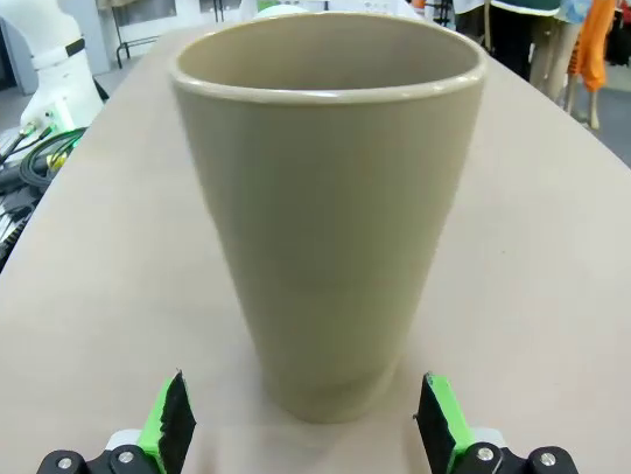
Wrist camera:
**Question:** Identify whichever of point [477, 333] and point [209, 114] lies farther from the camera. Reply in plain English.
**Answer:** I'd go with point [477, 333].

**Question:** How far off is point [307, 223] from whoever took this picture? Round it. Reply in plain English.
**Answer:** Roughly 10 centimetres from the viewpoint.

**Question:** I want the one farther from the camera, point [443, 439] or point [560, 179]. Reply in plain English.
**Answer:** Point [560, 179] is deeper.

